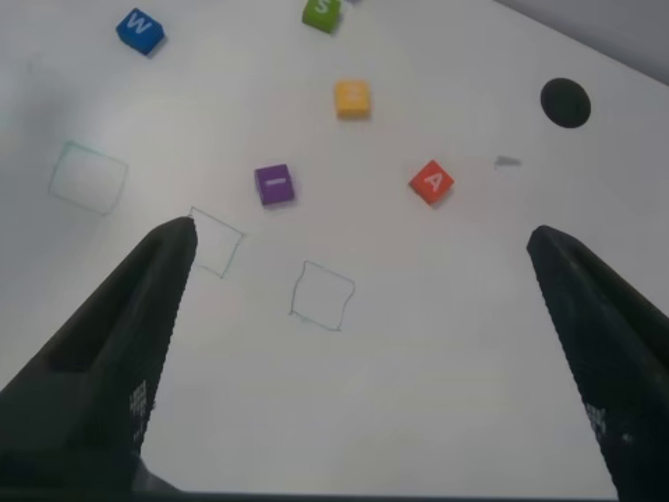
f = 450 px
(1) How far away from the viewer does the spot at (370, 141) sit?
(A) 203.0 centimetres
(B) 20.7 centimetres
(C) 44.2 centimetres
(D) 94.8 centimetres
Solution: (C)
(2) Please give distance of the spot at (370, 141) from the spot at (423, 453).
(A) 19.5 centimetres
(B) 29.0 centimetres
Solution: (B)
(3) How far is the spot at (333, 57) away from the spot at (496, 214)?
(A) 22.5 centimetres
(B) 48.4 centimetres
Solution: (A)
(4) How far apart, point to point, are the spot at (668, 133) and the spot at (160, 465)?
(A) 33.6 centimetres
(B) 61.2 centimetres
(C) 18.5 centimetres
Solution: (B)
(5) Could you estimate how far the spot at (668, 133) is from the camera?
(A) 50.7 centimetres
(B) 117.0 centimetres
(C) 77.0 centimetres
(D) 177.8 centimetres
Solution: (A)
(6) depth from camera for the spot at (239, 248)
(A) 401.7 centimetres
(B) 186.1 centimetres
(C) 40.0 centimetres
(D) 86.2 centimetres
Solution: (C)
